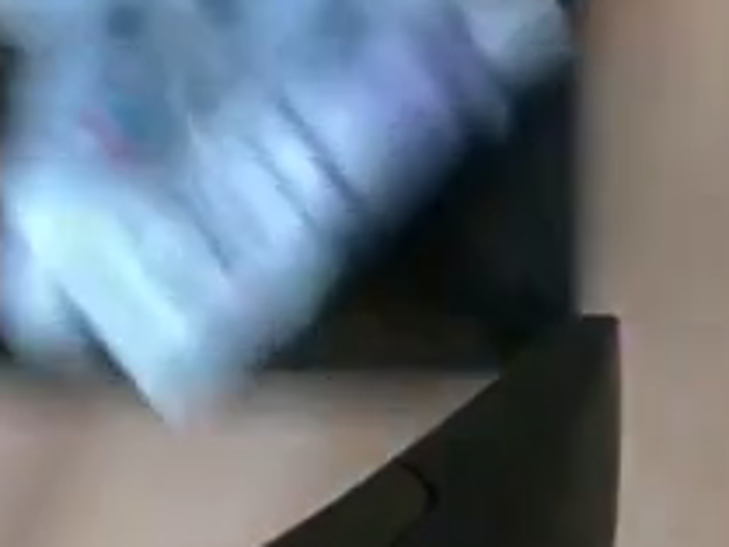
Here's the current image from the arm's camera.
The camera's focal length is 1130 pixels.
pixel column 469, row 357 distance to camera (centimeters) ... 21.2
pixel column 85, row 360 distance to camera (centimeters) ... 21.7
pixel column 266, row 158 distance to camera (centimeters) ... 21.3
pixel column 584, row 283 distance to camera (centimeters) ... 23.5
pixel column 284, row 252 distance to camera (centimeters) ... 20.8
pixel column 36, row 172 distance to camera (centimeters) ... 22.5
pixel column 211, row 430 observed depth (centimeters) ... 27.0
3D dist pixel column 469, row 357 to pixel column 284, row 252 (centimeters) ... 3.8
